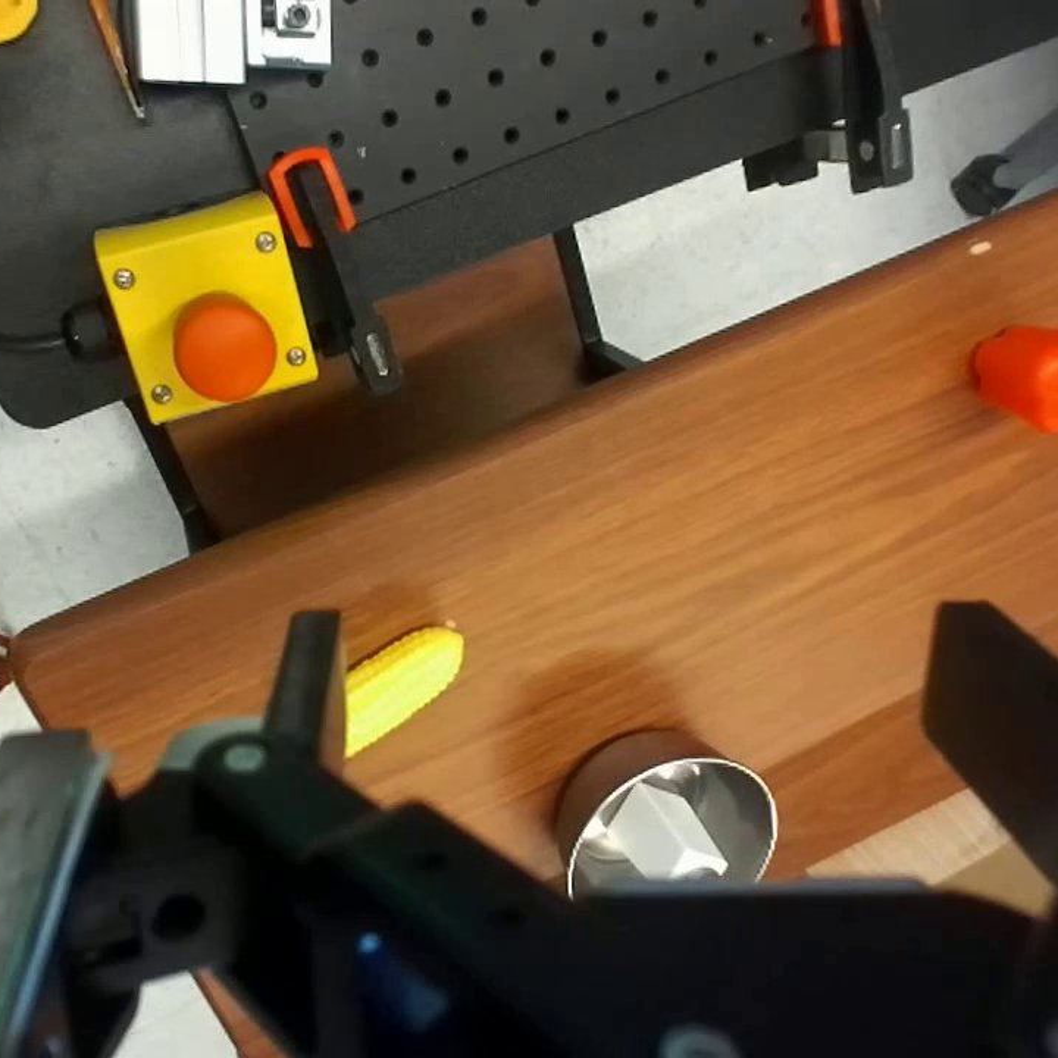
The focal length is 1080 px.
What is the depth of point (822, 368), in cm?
56.4
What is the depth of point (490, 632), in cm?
55.0
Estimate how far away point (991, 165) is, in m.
1.355
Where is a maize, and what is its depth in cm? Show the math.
Location: (400, 686)
Edges: (374, 653), (416, 713)
Size in the image = sqrt((416 - 374)^2 + (713 - 653)^2) = 73 px
Real size ≈ 3.6 cm
Depth = focal length * real size / size in the image = 1080 * 3.6 / 73 = 53.3 cm
